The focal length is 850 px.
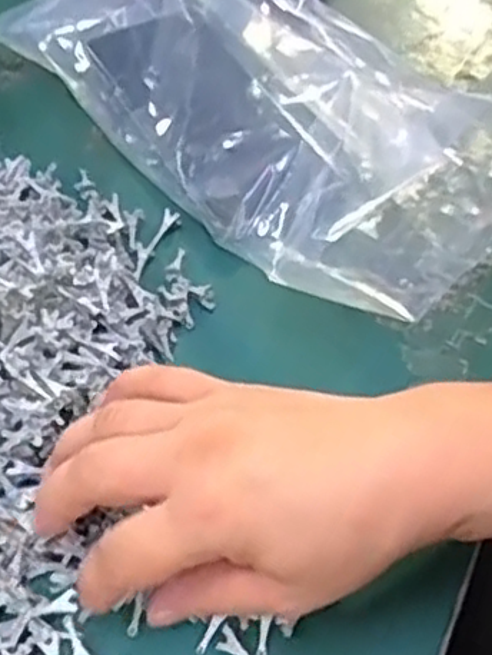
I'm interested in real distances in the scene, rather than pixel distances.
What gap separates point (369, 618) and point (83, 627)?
0.339ft

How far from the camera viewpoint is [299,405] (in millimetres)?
294

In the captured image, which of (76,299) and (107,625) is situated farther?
(76,299)

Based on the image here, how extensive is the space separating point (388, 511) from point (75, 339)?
15.5cm

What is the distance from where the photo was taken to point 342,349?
0.39m

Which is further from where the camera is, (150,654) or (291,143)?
(291,143)

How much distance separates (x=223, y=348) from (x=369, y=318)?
0.07 metres

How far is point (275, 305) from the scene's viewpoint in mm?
392

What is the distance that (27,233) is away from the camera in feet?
1.21

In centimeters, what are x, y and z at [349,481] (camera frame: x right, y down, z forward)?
(3.2, 4.8, 26.5)

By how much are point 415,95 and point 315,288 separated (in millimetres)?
142

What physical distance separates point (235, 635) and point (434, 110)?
0.29 meters

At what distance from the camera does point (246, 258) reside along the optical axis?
39.6 centimetres

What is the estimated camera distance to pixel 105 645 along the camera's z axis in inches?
11.91

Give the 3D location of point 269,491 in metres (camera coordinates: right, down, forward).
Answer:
(0.007, 0.050, 0.259)

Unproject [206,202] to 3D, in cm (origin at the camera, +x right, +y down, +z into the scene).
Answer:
(-1.9, -6.0, 40.8)

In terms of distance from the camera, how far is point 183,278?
1.308 ft

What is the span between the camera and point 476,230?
16.58 inches

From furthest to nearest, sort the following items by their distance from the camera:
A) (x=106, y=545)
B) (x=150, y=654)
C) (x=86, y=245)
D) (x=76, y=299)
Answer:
(x=86, y=245) > (x=76, y=299) > (x=150, y=654) > (x=106, y=545)

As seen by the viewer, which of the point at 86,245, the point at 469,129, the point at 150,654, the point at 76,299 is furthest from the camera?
the point at 469,129

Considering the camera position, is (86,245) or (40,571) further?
(86,245)

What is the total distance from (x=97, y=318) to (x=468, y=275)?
17.4cm

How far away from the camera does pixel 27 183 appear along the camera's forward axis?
422mm
